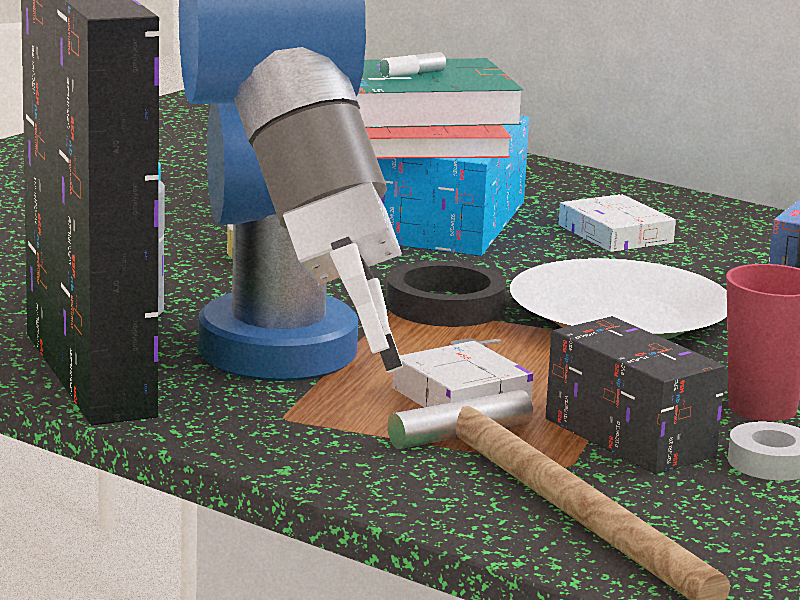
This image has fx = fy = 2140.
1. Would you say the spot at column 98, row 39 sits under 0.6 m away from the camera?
no
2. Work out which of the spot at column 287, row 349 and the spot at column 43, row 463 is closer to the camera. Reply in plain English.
the spot at column 287, row 349
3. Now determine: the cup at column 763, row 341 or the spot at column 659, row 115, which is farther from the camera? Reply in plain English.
It's the spot at column 659, row 115.
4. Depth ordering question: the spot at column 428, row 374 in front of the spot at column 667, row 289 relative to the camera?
yes
